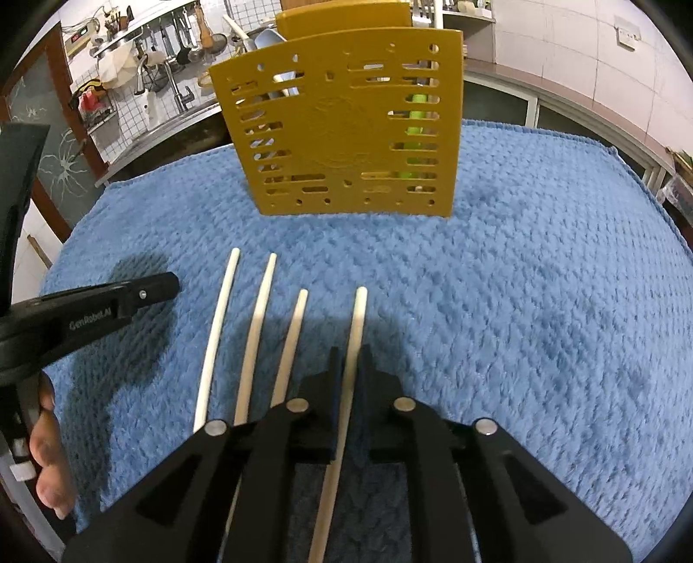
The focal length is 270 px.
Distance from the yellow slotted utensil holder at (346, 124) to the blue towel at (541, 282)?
15.4 centimeters.
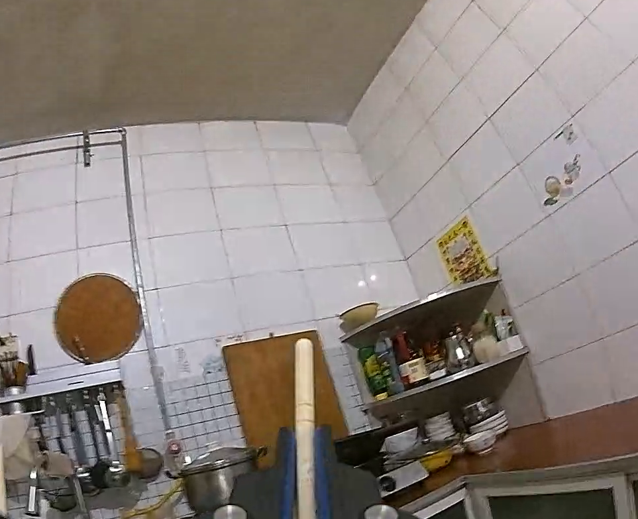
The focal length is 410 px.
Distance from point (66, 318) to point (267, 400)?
87.1 centimeters.
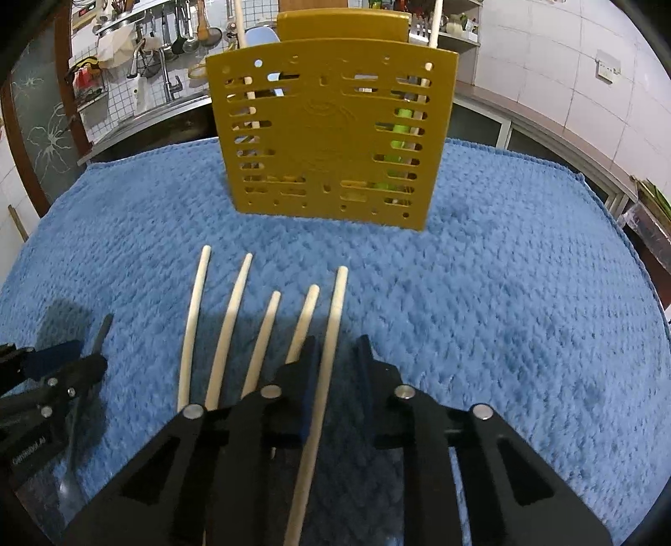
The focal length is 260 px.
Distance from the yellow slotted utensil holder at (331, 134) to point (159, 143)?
101.5 centimeters.
